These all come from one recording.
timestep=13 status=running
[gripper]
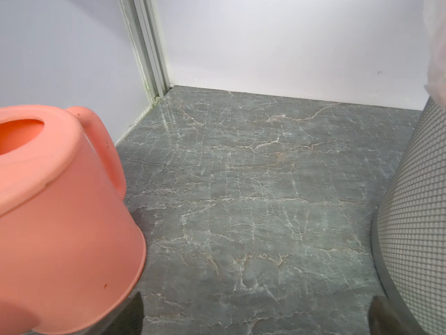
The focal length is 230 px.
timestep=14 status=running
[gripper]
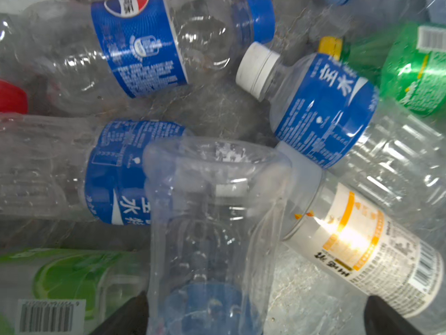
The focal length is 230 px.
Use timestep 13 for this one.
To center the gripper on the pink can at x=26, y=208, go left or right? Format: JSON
{"value": "left"}
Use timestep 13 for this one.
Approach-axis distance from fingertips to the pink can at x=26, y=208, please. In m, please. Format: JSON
{"value_m": 0.024}
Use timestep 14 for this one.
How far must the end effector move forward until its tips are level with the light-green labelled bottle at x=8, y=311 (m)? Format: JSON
{"value_m": 0.020}
